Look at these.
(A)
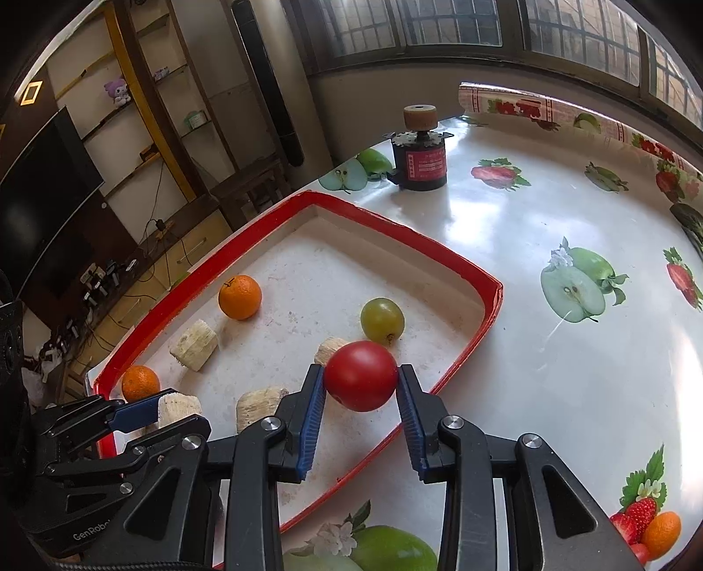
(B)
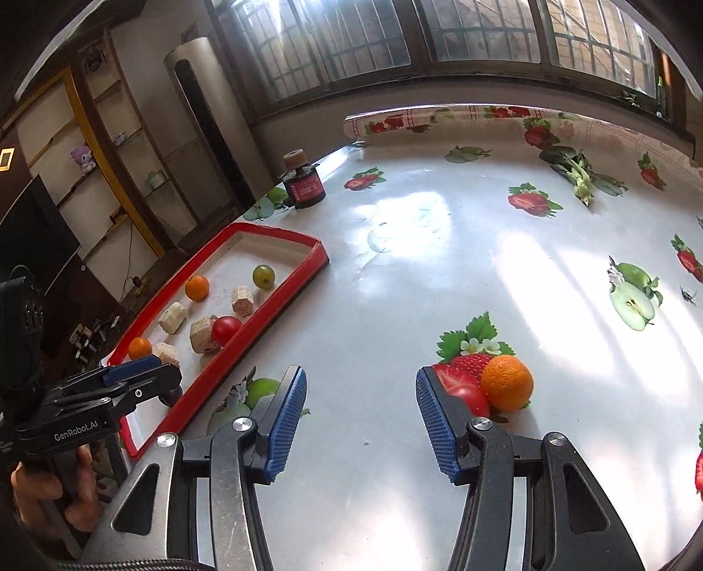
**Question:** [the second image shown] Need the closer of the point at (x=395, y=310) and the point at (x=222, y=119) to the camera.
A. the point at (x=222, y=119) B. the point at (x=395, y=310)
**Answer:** B

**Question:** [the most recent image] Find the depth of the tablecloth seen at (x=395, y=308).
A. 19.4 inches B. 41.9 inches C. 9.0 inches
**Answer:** C

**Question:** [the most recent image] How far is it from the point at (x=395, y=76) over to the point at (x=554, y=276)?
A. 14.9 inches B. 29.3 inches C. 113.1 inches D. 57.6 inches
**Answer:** D

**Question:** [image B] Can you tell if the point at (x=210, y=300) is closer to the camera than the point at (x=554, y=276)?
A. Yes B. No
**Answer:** B

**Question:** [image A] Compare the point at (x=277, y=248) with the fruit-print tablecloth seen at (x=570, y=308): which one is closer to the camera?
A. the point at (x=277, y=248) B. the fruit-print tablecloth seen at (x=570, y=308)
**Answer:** B

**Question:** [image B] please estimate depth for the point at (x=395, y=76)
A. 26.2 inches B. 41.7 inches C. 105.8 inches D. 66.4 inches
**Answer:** B

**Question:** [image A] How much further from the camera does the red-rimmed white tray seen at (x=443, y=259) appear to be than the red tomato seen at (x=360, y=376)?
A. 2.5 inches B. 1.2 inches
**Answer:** A

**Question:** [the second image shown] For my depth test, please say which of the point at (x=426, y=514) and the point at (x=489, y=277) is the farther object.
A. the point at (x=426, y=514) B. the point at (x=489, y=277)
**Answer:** B

